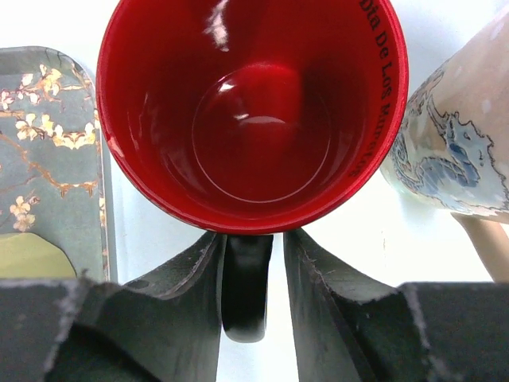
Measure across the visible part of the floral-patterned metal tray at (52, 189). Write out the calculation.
True size ≈ 13.7 cm
Edge pixels: (42, 47), (54, 244)
Apparent size = √((54 - 42)² + (244 - 47)²) = 197 px
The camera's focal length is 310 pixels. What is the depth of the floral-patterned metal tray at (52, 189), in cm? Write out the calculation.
Distance = focal length · true size / apparent size = 310 · 13.7 / 197 = 21.6 cm
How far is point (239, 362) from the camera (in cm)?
20.7
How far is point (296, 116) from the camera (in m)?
0.165
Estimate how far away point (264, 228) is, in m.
0.097
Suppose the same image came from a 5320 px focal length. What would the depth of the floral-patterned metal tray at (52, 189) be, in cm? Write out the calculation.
Distance = focal length · true size / apparent size = 5320 · 13.7 / 197 = 370.0 cm
